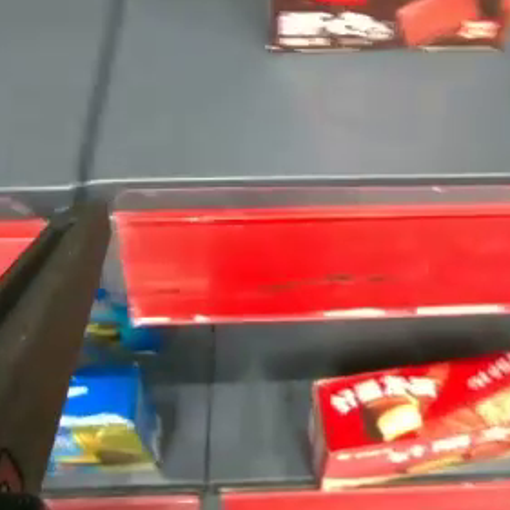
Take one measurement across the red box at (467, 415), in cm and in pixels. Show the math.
True span ≈ 8.0 cm
Opposite edges: (459, 362), (474, 457)
Span in pixels = √((474 - 459)² + (457 - 362)²) = 96 px
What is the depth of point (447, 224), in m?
0.180
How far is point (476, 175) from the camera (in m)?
0.186
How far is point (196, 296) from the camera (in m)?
0.190
